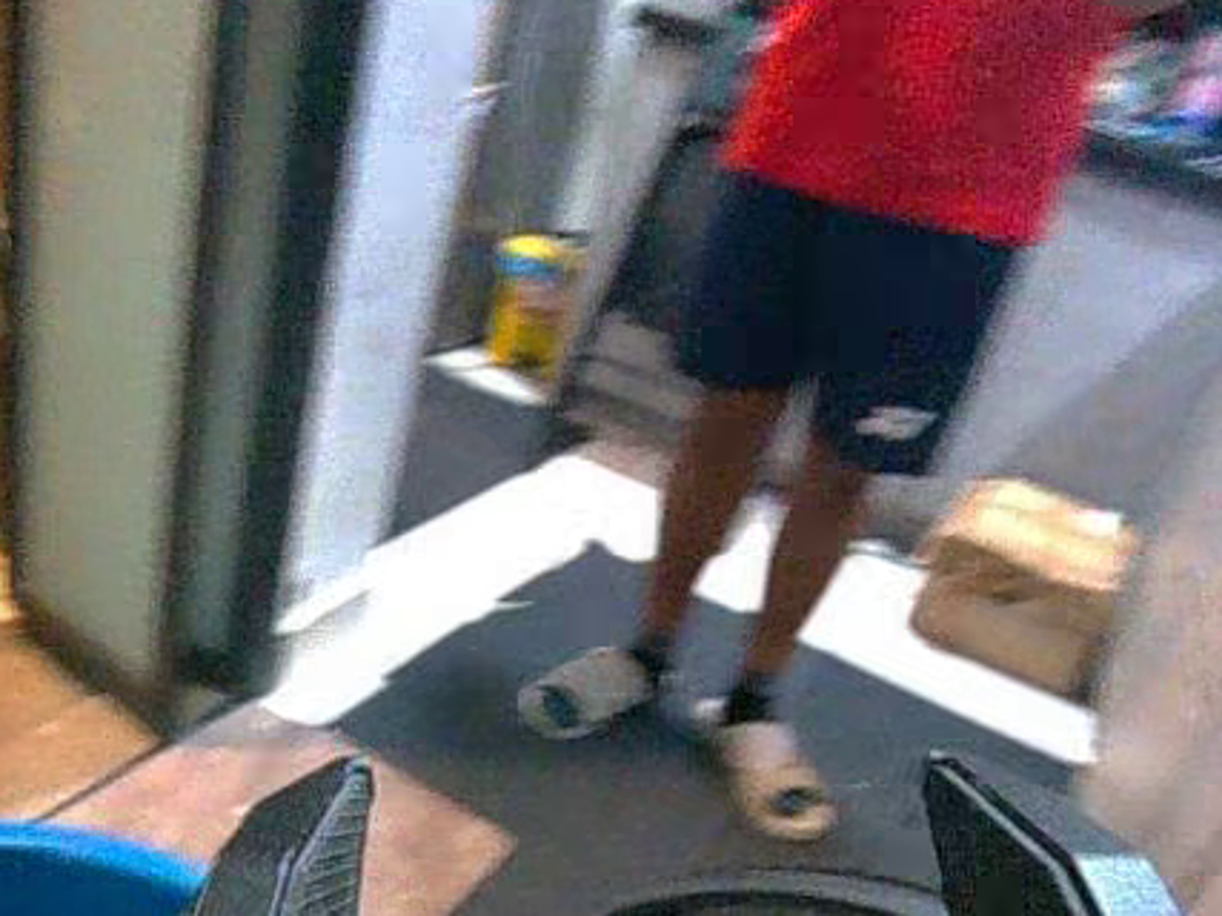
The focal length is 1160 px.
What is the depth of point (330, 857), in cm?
9.5
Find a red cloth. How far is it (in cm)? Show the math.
Location: (922, 87)
Edge pixels: (773, 39), (1083, 109)
Span in the image = sqrt((1083 - 773)**2 + (109 - 39)**2) = 318 px
True span ~ 30.3 cm
Distance from the camera = focal length * true span / span in the image = 1160 * 30.3 / 318 = 110.5 cm
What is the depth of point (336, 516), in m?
1.336
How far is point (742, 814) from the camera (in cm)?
137.2
